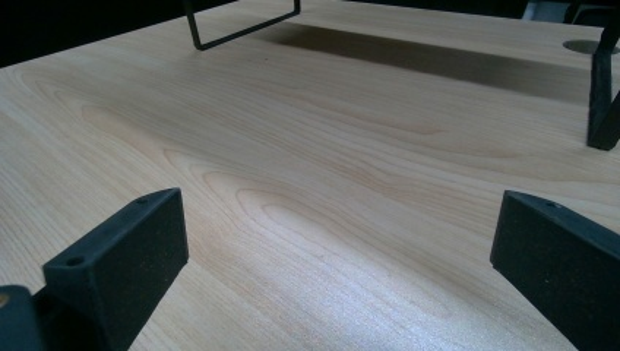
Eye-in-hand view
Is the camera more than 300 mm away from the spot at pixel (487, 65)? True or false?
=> true
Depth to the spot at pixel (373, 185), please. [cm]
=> 26.0 cm
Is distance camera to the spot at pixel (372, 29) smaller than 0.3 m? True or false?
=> false
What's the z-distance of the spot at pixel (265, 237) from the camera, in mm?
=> 224 mm
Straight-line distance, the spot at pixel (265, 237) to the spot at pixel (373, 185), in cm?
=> 9.8 cm
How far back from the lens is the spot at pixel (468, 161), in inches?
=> 10.9 in
